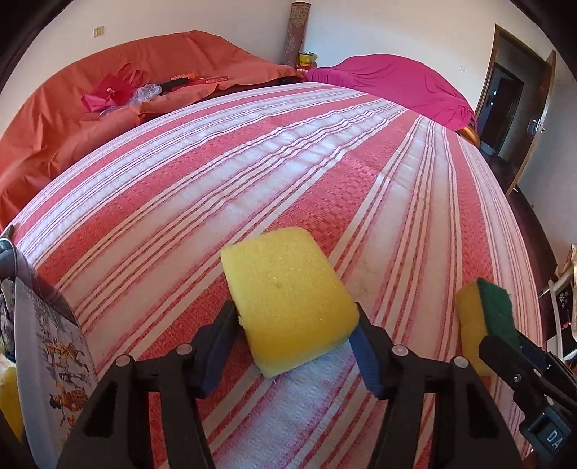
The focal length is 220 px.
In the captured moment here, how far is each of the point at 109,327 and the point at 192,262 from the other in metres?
0.079

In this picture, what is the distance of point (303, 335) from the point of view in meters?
0.089

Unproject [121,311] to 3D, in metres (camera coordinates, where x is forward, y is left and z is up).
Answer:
(0.113, 0.114, -0.042)

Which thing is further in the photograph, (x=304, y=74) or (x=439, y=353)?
(x=304, y=74)

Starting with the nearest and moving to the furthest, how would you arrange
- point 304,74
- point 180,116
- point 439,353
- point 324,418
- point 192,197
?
1. point 324,418
2. point 439,353
3. point 192,197
4. point 180,116
5. point 304,74

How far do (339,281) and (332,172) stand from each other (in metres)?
0.169

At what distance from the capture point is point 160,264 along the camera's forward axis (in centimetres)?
14.1

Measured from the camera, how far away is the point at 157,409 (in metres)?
0.081

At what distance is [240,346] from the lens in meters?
0.113

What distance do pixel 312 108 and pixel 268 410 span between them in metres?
0.528

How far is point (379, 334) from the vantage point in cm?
8.5

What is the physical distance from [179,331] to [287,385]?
0.069 meters

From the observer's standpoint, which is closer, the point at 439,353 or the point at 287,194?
the point at 439,353

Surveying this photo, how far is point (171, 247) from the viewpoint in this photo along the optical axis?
0.497ft

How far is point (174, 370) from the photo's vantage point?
0.197 ft

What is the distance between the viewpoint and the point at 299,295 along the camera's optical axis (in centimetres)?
9.9

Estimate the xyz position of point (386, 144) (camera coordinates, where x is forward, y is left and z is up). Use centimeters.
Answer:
(32.8, -16.5, 18.0)

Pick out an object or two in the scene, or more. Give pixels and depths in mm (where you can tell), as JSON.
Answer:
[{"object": "red bag", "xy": [112, 88]}, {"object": "container", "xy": [54, 346]}, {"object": "yellow sponge", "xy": [289, 296], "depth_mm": 98}, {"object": "red-and-white striped cloth", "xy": [361, 173], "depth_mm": 247}]
